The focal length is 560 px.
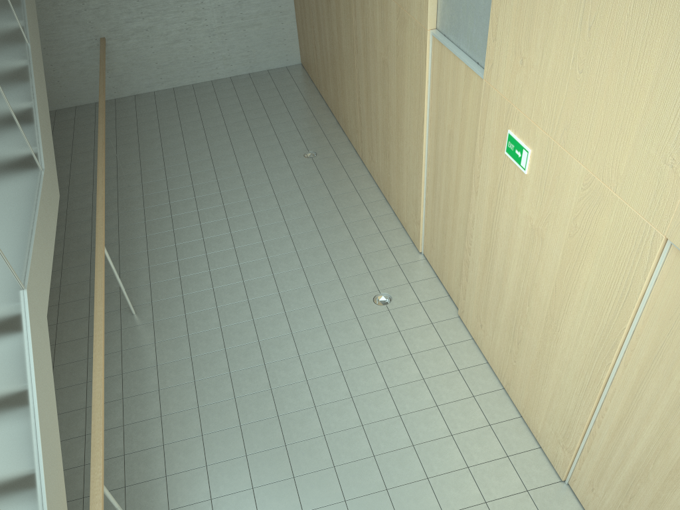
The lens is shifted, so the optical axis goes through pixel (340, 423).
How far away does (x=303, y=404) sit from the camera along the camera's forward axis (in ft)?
15.8

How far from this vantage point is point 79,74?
29.4 ft

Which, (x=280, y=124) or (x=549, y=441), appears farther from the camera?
(x=280, y=124)

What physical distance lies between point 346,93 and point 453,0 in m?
3.53

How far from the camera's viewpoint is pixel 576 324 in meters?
3.43

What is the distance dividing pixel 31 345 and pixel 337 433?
7.45ft

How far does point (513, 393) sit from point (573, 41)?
2.43 metres

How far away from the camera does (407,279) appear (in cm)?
576

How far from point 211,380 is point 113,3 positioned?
7.12 m

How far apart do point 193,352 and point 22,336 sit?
7.18 ft

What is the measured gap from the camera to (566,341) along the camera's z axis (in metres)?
3.58

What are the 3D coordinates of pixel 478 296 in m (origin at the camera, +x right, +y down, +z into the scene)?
(1.17, -1.08, 4.77)

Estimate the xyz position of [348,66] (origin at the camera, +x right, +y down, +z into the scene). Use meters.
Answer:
(0.11, -4.34, 6.85)

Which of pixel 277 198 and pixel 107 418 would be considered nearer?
pixel 107 418

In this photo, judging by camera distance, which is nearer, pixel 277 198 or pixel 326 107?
pixel 277 198

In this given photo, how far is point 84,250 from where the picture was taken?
21.5 ft

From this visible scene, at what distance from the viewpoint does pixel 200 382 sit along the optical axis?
507cm

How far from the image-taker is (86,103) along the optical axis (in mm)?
9293

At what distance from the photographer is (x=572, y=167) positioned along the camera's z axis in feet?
10.1

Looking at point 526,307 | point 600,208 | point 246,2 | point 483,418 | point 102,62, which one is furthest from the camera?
point 246,2

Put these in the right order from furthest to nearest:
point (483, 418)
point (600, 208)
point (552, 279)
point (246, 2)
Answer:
point (246, 2)
point (483, 418)
point (552, 279)
point (600, 208)

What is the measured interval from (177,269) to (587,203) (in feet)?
14.6

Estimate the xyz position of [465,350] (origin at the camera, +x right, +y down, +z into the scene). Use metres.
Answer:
(1.12, -0.65, 5.05)
